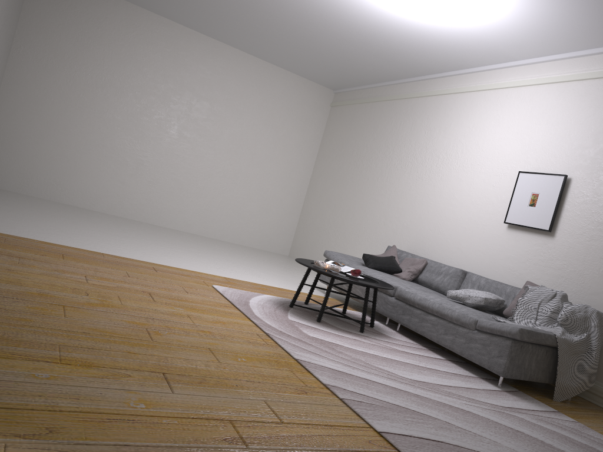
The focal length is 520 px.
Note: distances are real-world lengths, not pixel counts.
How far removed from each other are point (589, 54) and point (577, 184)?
1.34 metres

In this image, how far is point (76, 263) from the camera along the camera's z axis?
4072mm

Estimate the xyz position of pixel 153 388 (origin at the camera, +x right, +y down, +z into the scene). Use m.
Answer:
(-0.70, 0.67, 2.16)

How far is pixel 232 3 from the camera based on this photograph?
22.0 feet

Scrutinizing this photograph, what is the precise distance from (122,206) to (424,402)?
6659 millimetres

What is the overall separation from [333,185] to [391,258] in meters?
3.08

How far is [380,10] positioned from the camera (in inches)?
223

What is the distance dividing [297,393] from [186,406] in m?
0.67

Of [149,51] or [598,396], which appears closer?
[598,396]

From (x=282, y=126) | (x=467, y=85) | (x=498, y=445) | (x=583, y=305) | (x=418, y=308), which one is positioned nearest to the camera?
(x=498, y=445)

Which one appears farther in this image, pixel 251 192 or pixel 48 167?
pixel 251 192

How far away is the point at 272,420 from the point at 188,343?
90 cm

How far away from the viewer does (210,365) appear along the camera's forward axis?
2641mm

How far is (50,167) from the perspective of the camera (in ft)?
25.5

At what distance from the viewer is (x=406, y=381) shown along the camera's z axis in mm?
3352

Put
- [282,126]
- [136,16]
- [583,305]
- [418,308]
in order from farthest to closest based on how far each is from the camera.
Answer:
[282,126], [136,16], [418,308], [583,305]

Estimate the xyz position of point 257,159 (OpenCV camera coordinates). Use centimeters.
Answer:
(-116, -120, 925)

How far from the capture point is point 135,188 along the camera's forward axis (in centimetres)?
837

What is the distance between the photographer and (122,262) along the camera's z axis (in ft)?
15.1

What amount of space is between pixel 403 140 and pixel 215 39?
11.8 ft

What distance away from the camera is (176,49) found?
8343mm

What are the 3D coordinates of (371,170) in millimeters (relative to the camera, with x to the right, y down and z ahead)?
(767, -872, 8089)

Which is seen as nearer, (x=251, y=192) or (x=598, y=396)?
(x=598, y=396)
